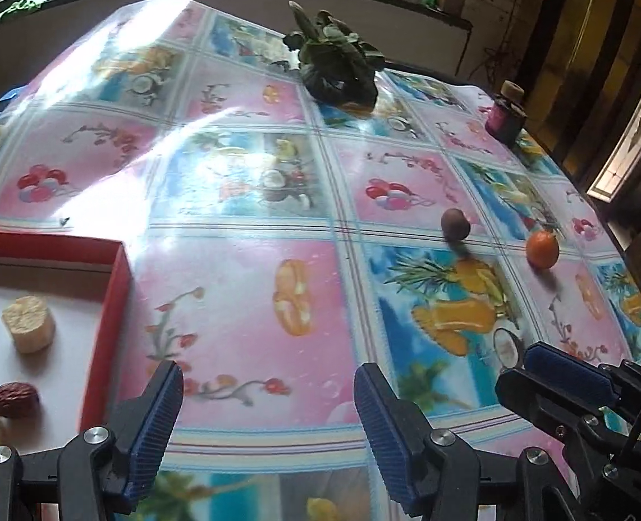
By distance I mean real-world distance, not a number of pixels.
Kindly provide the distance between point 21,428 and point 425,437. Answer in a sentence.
I get 0.182m.

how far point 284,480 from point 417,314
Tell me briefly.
Straight line: 0.131m.

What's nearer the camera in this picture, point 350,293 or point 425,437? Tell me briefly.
Point 425,437.

